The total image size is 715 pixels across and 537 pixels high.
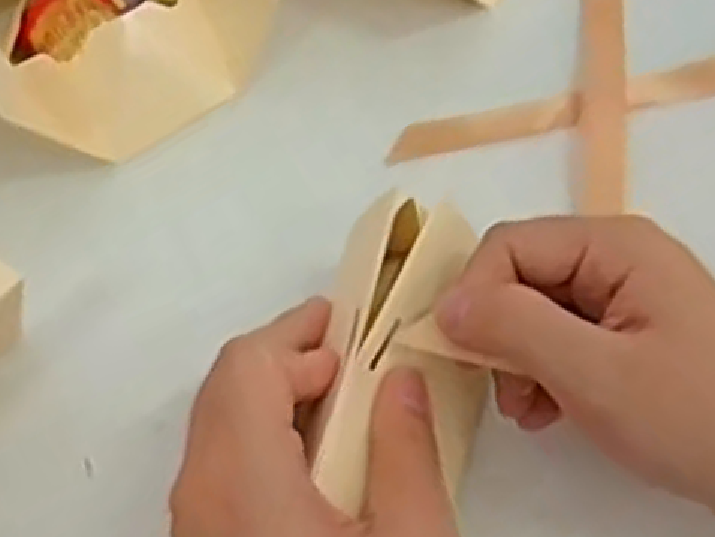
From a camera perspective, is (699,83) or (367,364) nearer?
(367,364)

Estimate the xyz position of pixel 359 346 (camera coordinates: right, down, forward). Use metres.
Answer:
(0.001, 0.026, 0.377)

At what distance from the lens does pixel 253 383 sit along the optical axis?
13.23 inches

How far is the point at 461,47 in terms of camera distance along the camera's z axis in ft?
1.79

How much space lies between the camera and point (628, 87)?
533 millimetres

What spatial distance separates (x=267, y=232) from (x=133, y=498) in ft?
0.43

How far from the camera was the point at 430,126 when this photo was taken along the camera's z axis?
0.51 m

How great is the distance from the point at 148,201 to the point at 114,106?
50mm

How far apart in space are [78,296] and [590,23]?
0.955 ft

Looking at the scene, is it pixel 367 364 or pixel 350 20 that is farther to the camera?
pixel 350 20

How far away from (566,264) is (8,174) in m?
0.29

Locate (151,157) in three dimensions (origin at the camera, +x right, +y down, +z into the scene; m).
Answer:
(-0.099, -0.054, 0.508)

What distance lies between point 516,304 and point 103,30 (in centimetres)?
25.9

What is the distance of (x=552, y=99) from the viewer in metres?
0.51

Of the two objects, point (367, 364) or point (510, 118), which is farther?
point (510, 118)

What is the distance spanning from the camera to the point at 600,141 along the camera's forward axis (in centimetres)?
49.4

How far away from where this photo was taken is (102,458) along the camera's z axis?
428mm

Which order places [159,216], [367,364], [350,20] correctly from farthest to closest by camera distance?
[350,20], [159,216], [367,364]

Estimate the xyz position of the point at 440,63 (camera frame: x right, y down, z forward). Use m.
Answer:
(0.042, -0.105, 0.537)

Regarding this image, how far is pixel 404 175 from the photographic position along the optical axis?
497 millimetres

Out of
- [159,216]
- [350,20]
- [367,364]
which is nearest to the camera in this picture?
[367,364]

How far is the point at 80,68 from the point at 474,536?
275mm

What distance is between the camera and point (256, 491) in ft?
1.04
